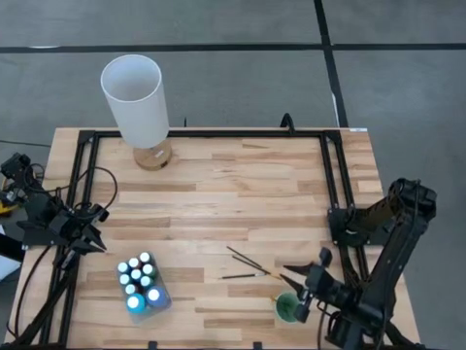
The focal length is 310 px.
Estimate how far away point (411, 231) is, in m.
0.602
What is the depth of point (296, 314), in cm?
69.4
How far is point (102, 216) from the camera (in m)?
0.842
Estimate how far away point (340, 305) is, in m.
0.686
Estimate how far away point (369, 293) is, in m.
0.601
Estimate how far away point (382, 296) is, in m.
0.597
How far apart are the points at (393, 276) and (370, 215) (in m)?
0.242
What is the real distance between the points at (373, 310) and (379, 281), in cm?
5.6
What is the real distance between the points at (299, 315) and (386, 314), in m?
0.176
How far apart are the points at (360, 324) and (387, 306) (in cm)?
7.2
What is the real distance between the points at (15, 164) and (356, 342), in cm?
99.3
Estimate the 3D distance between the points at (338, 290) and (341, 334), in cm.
9.0
